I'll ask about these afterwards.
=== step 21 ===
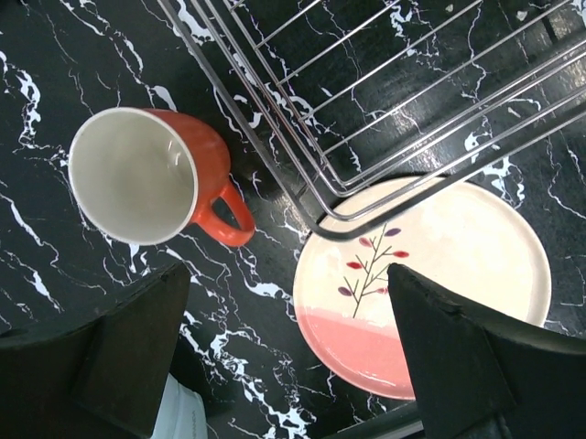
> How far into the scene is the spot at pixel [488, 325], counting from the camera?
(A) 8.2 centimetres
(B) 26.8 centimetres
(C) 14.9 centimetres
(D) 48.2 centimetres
A
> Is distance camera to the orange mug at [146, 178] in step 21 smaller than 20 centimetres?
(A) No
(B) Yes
A
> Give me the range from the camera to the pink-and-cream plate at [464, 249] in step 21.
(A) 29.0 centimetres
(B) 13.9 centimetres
A
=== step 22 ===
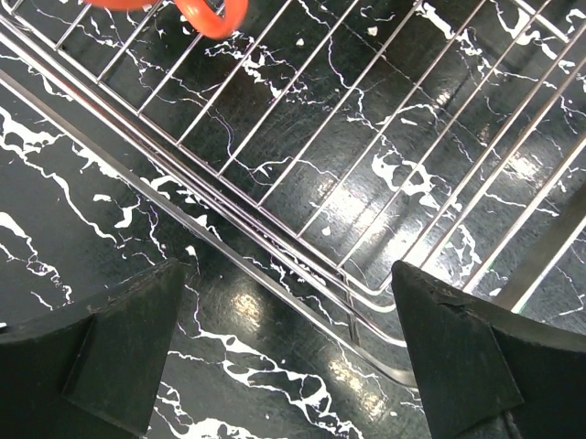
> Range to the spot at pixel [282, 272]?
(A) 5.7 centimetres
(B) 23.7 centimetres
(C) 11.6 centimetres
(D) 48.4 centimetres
B
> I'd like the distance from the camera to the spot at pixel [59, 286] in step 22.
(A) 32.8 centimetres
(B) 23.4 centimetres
B
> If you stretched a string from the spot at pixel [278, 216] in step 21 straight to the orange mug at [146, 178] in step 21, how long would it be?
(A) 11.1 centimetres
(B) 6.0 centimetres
A
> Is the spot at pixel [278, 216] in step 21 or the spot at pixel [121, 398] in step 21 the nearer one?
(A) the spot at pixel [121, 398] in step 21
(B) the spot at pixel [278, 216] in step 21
A
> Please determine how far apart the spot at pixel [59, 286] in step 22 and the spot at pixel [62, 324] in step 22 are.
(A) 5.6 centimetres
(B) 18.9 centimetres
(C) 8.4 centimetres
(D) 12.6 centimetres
B
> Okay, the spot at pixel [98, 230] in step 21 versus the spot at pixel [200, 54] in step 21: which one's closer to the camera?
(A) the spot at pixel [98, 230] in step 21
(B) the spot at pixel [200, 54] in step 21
B
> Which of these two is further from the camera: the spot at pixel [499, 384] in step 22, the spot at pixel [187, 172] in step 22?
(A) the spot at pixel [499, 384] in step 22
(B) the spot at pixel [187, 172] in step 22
B
